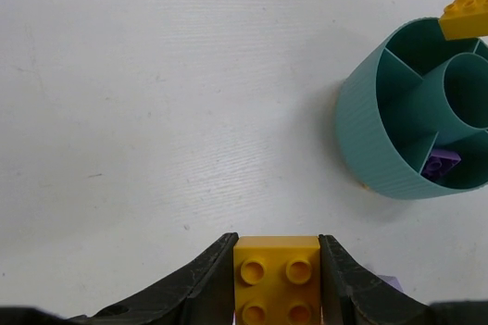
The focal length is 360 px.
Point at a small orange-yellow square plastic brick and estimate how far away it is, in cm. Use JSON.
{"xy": [275, 268], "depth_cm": 12.9}
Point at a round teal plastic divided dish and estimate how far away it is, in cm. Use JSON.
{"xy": [428, 95], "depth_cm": 27.6}
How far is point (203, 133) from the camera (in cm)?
32.0
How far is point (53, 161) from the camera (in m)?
0.278
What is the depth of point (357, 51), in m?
0.385
